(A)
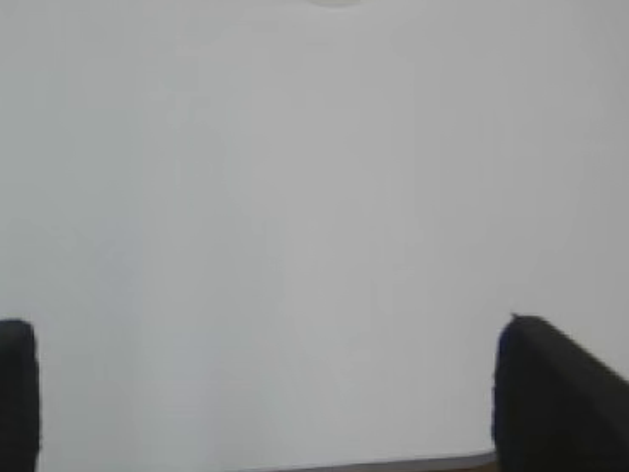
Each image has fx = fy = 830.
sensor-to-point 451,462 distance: 36.4 cm.
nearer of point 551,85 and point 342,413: Point 342,413.
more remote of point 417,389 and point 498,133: Point 498,133.
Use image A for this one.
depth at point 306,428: 36.1 cm.
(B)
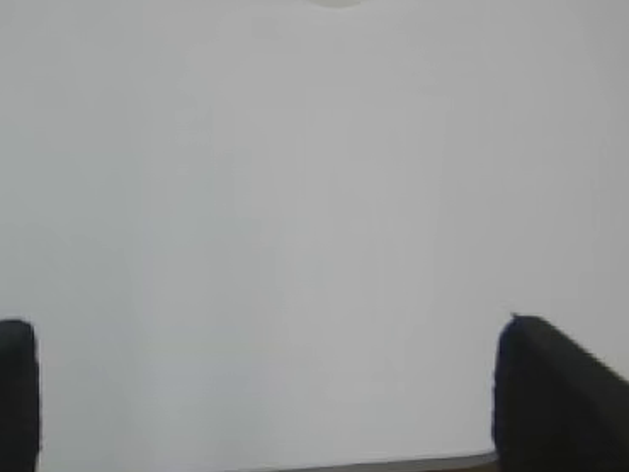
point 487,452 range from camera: 36.3 cm.
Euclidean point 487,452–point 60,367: 18.5 cm.
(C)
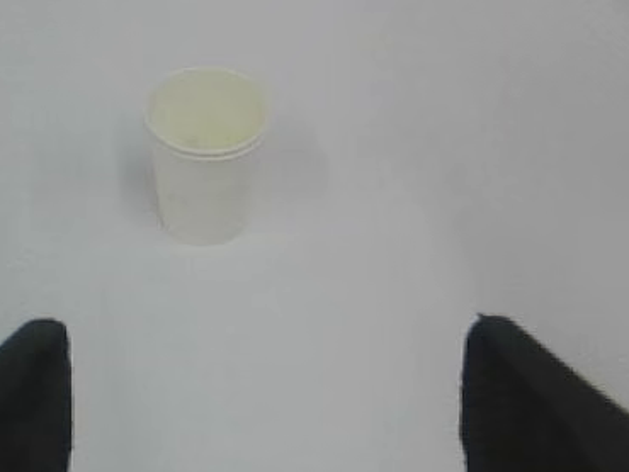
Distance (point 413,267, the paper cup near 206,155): 15.0 cm.
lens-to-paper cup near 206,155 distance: 43.6 cm.
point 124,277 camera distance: 48.1 cm.
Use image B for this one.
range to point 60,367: 36.7 cm.
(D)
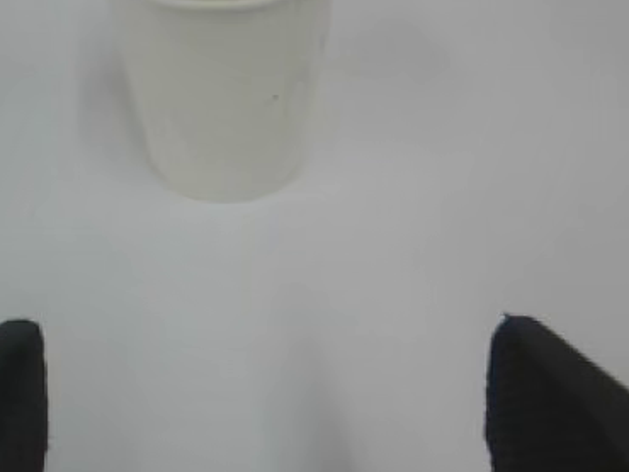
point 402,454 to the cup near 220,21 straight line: 11.3 cm.
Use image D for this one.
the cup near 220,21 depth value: 19.8 cm.
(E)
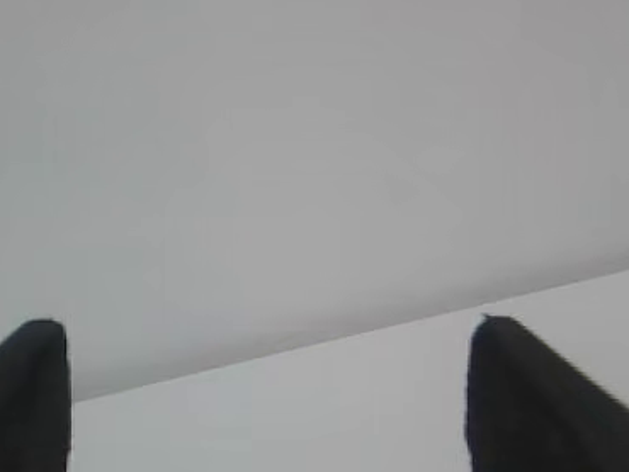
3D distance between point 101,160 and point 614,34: 34.5 cm.
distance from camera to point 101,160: 50.8 cm.
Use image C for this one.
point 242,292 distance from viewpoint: 48.2 cm.
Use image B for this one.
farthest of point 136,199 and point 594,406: Point 136,199.
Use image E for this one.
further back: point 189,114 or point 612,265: Point 612,265.
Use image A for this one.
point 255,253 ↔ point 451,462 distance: 12.6 cm.
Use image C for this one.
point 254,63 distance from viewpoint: 62.6 cm.
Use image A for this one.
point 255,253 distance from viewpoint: 40.3 cm.
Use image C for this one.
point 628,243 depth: 54.2 cm.
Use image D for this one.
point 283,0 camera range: 19.9 cm.
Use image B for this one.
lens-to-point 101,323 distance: 37.9 cm.
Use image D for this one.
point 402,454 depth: 20.8 cm.
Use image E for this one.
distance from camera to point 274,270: 58.8 cm.
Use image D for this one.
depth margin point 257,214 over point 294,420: 4.4 cm.
